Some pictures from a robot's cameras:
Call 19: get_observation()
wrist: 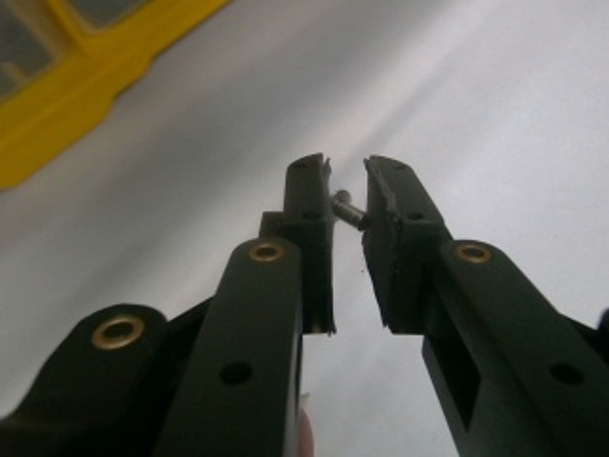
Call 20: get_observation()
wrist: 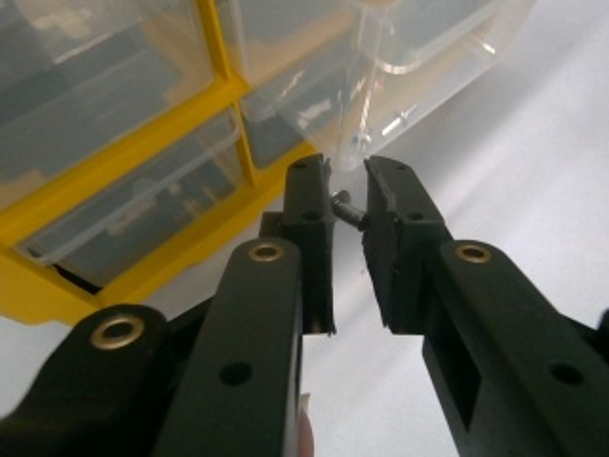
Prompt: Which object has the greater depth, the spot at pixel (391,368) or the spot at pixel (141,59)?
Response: The spot at pixel (391,368) is the more distant one.

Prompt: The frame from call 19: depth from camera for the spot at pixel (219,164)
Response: Estimated at 7.3 inches.

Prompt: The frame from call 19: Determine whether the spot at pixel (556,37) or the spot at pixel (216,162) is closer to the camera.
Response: It's the spot at pixel (216,162).

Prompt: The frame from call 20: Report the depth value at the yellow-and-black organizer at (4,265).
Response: The depth is 6.8 inches.

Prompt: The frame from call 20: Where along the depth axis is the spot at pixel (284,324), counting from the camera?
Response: Depth: 2.5 inches.

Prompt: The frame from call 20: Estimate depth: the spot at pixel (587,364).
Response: I'd say 2.1 inches.

